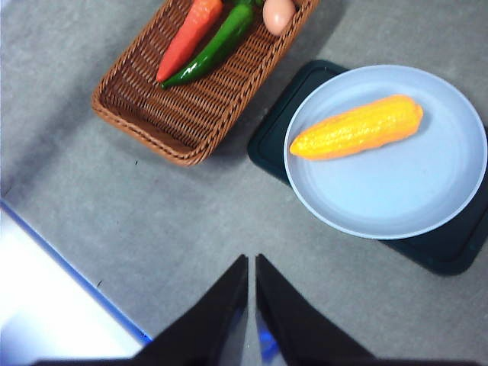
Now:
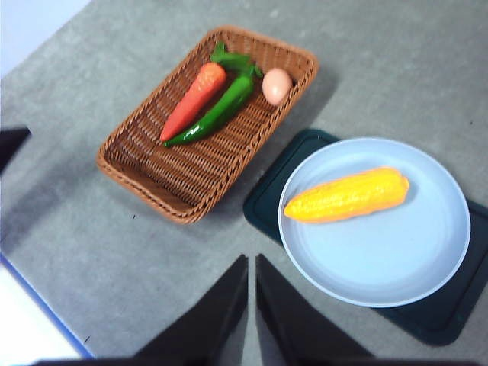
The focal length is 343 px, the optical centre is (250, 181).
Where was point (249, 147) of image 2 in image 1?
[251, 82]
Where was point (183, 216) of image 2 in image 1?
[185, 157]
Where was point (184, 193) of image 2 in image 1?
[186, 136]
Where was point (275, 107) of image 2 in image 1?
[278, 37]
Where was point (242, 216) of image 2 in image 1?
[246, 157]
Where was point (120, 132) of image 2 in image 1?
[114, 73]
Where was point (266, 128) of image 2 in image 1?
[268, 60]
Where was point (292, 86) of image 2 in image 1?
[295, 12]
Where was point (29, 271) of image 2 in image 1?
[36, 221]
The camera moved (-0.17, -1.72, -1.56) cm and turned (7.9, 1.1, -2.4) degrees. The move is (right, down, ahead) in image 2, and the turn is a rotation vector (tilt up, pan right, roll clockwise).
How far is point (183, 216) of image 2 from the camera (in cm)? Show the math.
Same point in image 1: (185, 157)
Lens distortion: small
Corrected for the turn = (185, 157) rotated by (-7.9, -1.1, 2.4) degrees = (178, 202)
Disparity in y = 202 - 216 = -14 px
Pixels from centre = 202 - 181 = 21 px
Depth = (focal length · move down - pixels from centre · move ahead) / disparity = (343 · (-1.72) - 21 · (-1.56)) / (-14) = (-589.96 - (-32.76)) / (-14) = -557.2 / (-14) = 39.8 cm
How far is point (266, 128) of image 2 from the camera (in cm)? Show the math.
Same point in image 1: (268, 60)
Lens distortion: small
Corrected for the turn = (268, 60) rotated by (-7.9, -1.1, 2.4) degrees = (265, 112)
Disparity in y = 112 - 128 = -16 px
Pixels from centre = 112 - 181 = -69 px
Depth = (focal length · move down - pixels from centre · move ahead) / disparity = (343 · (-1.72) - (-69) · (-1.56)) / (-16) = (-589.96 - 107.64) / (-16) = -697.6 / (-16) = 43.6 cm
